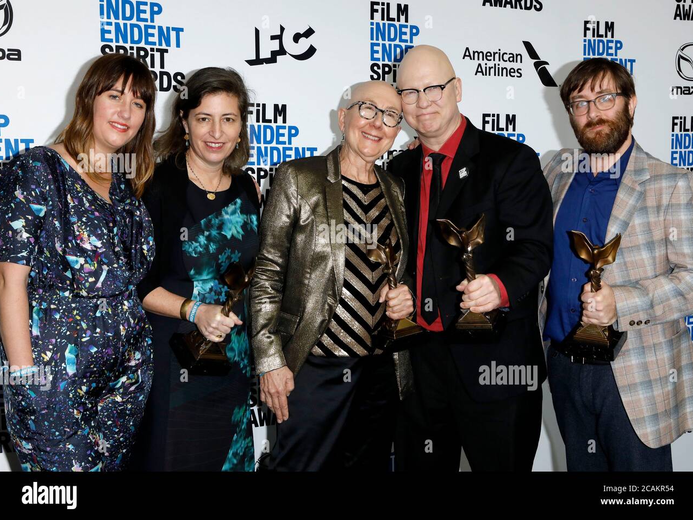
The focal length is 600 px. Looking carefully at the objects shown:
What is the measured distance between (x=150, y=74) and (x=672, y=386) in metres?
2.48

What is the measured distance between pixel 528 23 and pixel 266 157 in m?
2.02

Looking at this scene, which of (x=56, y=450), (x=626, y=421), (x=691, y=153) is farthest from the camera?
(x=691, y=153)

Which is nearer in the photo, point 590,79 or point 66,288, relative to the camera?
point 66,288

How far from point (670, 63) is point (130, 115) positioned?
389 centimetres

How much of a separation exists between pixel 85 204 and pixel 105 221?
9cm

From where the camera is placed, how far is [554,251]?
8.55ft

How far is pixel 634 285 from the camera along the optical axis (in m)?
2.45

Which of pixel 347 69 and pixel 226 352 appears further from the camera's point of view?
pixel 347 69

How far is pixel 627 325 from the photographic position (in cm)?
239

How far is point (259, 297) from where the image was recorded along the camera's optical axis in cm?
245

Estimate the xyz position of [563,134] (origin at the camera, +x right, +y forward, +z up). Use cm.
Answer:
(153, 424, 89)

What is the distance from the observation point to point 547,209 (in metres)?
2.52

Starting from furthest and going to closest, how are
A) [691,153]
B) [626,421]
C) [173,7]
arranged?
[691,153] → [173,7] → [626,421]

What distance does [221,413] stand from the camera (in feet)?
8.24

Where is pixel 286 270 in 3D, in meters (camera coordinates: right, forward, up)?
(-0.25, 2.52, -0.04)

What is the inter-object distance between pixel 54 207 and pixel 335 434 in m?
1.38

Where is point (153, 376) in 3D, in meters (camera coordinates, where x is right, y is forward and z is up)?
(-0.78, 2.41, -0.47)

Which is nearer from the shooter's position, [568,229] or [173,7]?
[568,229]

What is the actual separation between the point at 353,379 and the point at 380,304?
33cm

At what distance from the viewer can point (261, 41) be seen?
3.52m

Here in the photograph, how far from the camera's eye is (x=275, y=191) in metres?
2.49
